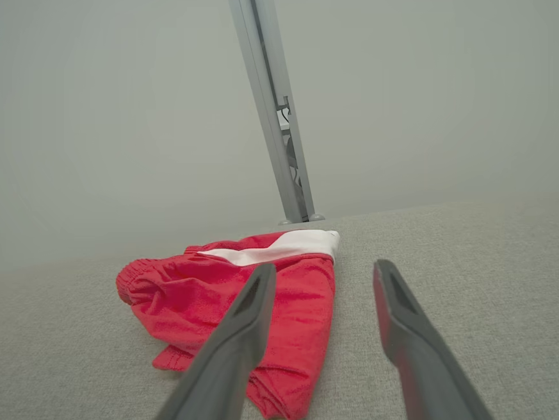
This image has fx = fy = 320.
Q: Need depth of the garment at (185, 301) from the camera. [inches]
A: 9.7
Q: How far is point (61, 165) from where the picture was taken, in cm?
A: 75.7
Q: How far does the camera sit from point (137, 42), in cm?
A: 63.1
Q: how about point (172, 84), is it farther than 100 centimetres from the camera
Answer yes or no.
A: no
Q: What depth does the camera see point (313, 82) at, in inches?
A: 24.2
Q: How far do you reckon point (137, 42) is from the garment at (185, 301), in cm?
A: 56.3
